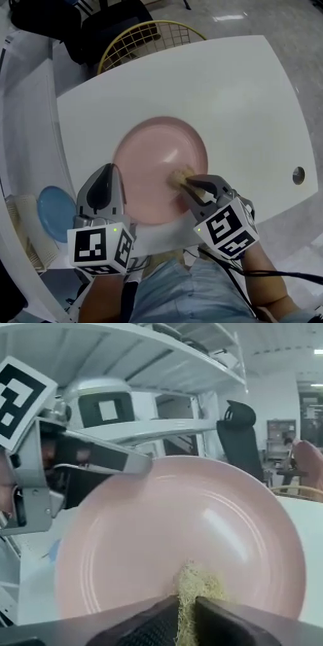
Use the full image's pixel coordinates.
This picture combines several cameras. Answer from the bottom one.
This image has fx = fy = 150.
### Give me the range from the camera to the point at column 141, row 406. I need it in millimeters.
I'd say 3691mm.

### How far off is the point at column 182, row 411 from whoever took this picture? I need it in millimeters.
Looks like 4627mm.

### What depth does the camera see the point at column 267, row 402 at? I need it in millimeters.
It's roughly 3742mm from the lens.

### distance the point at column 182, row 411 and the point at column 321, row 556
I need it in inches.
Just about 199.3in.

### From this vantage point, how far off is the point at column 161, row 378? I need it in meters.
Roughly 1.126m from the viewpoint.

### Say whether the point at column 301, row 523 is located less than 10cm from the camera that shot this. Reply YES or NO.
NO

